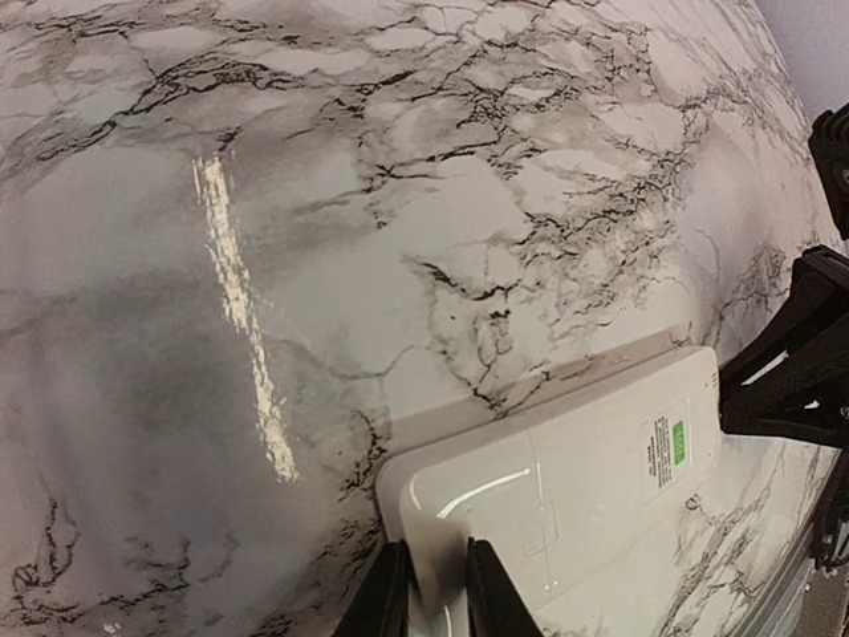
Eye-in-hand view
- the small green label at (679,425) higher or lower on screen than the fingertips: higher
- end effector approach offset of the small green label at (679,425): 4.6 centimetres
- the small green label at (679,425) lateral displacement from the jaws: right: 8.3 centimetres
